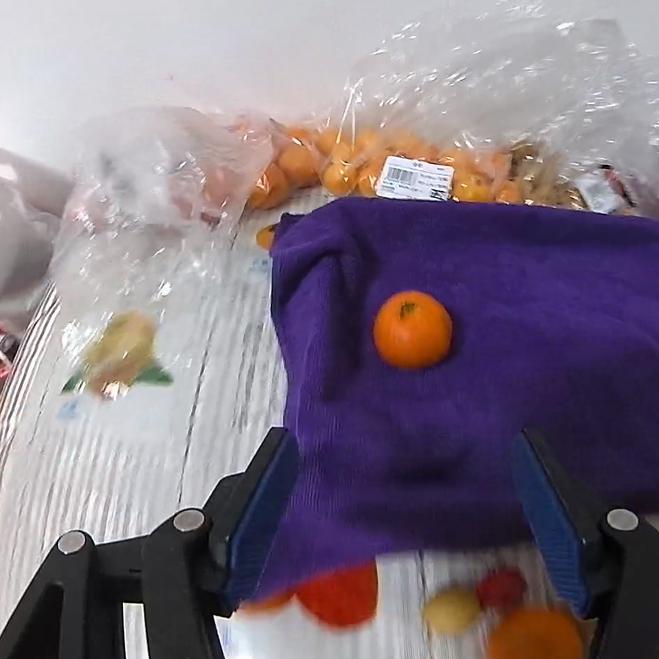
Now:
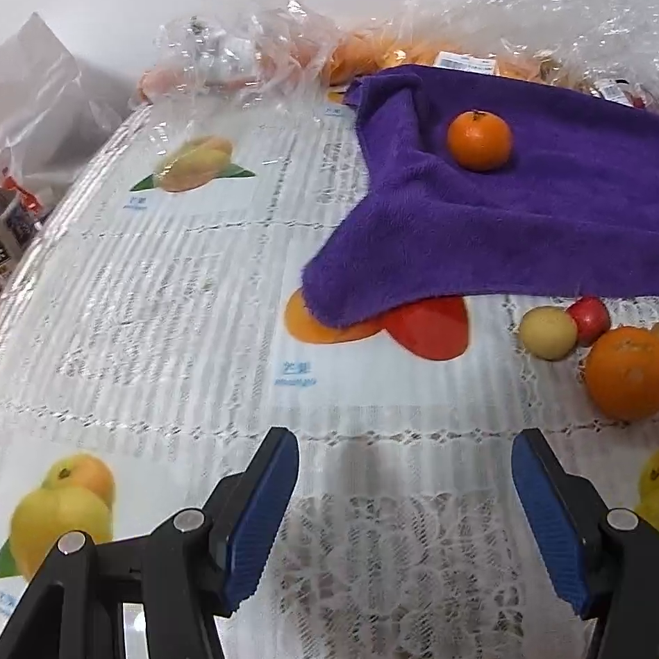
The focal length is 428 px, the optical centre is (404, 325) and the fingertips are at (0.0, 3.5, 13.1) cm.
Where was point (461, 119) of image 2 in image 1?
[388, 310]
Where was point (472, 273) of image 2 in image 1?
[392, 534]
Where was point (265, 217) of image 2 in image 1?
[184, 450]
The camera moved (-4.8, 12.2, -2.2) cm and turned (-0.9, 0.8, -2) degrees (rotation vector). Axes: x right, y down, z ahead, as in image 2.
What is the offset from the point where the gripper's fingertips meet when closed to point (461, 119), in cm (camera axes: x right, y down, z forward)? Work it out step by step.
In image 1: (388, 310)
Lens distortion: too large to triangulate
Depth by eye ≈ 25.0 cm
Right of the camera ≈ 3.6 cm
Down from the camera ≈ -13.2 cm
Offset = (right, down, depth) - fingertips = (3.6, -13.2, 25.0) - (0.0, 3.5, 13.1) = (3.6, -16.7, 11.9) cm
Between the fingers? no
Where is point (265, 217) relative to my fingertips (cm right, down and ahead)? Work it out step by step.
In image 1: (184, 450)
Lens distortion: too large to triangulate
Depth by eye ≈ 22.7 cm
Right of the camera ≈ -7.9 cm
Down from the camera ≈ -6.1 cm
Offset = (right, down, depth) - fingertips = (-7.9, -6.1, 22.7) - (0.0, 3.5, 13.1) = (-7.9, -9.6, 9.6) cm
Between the fingers? no
